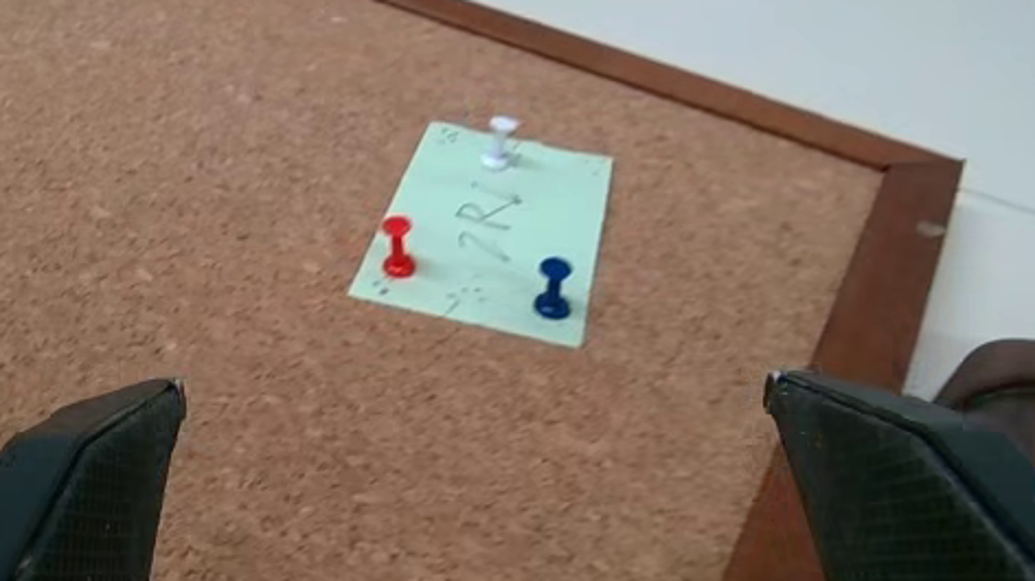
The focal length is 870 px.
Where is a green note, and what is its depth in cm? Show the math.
Position in the image: (481, 233)
Endpoints: (388, 208), (598, 255)
Size in pixels = sqrt((598 - 388)^2 + (255 - 208)^2) = 215 px
Actual size ≈ 5.0 cm
Depth = focal length * actual size / size in pixels = 870 * 5.0 / 215 = 20.2 cm
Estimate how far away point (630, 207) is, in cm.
21.6
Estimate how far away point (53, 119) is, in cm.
22.6
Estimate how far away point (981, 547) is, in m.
0.067
